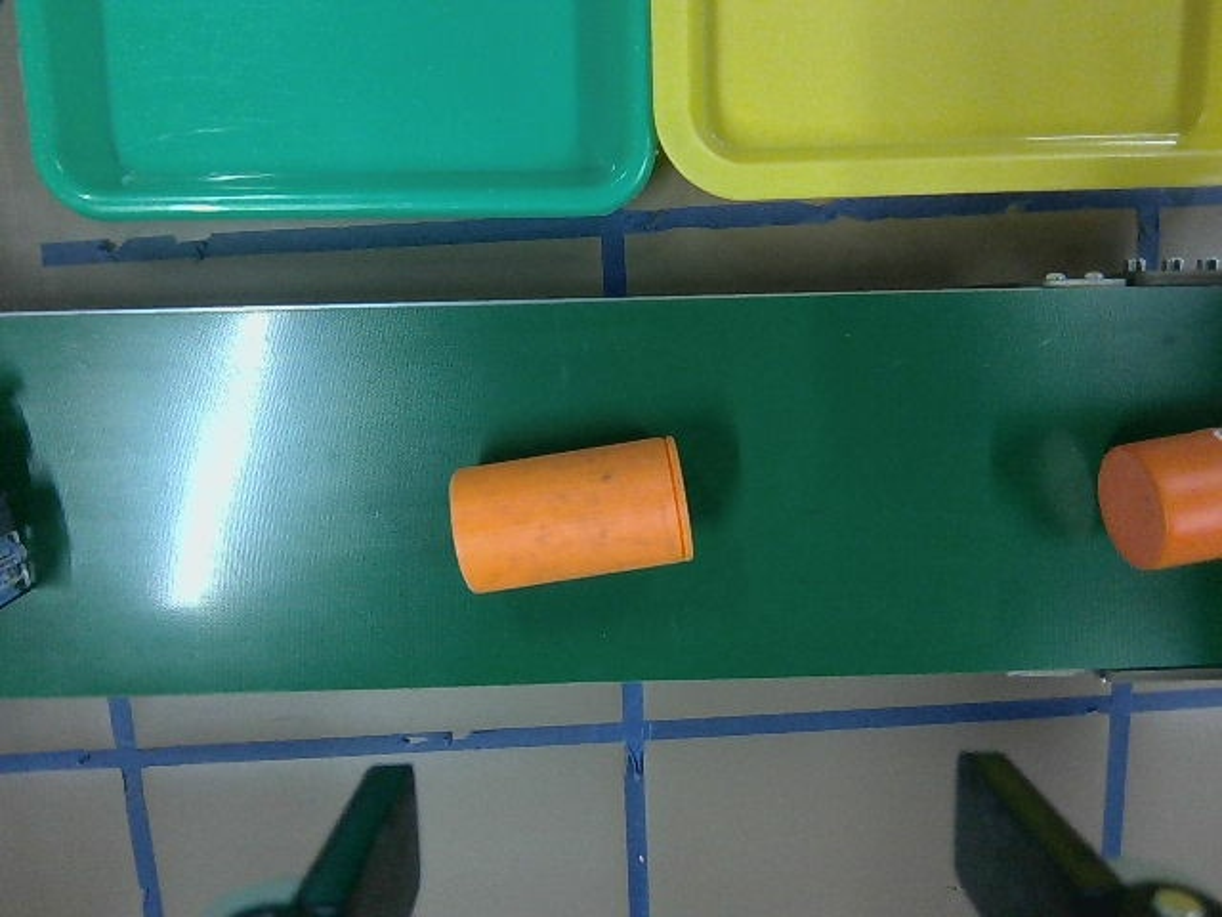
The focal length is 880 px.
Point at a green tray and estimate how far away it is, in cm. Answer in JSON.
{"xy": [222, 106], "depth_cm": 37.3}
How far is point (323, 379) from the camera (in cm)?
32.8
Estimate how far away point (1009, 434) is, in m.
0.334
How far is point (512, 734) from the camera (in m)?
0.429
